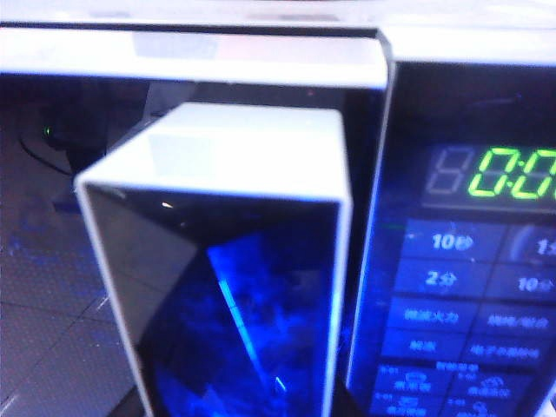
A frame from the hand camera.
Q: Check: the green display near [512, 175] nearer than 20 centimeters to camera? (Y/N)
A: Y
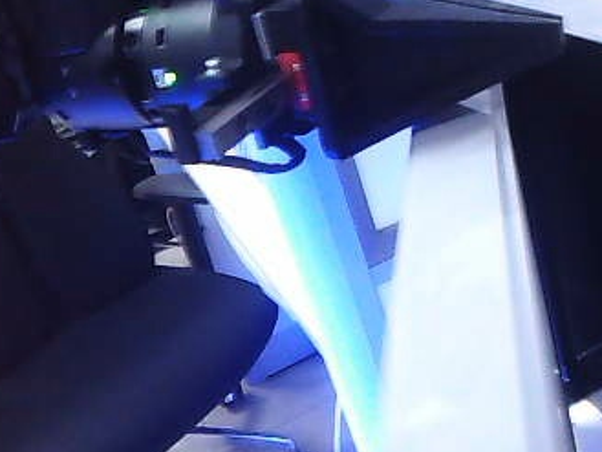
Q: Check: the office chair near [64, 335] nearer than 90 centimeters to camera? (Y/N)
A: N
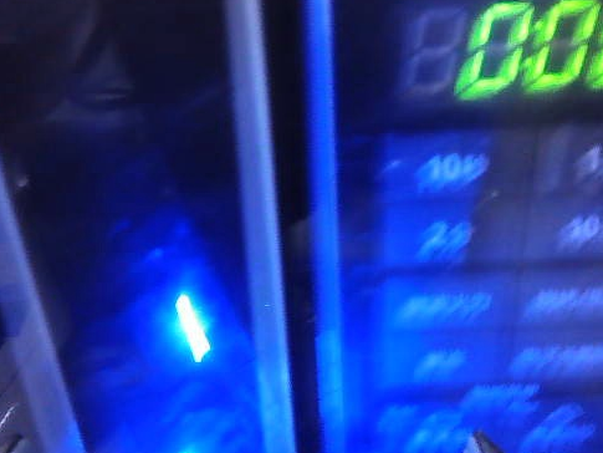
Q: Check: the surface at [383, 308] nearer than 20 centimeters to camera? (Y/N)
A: Y
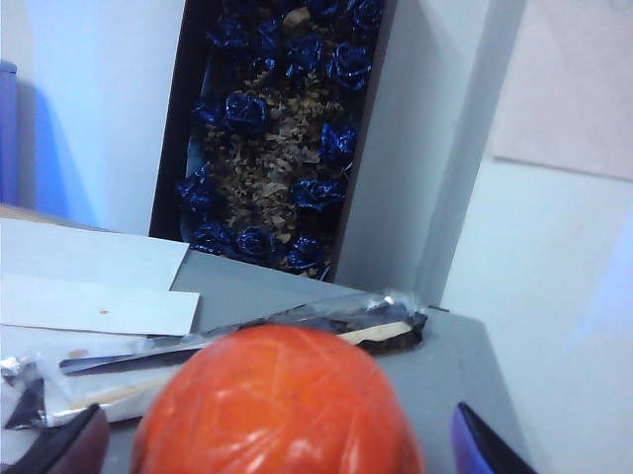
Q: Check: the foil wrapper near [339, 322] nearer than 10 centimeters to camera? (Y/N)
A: N
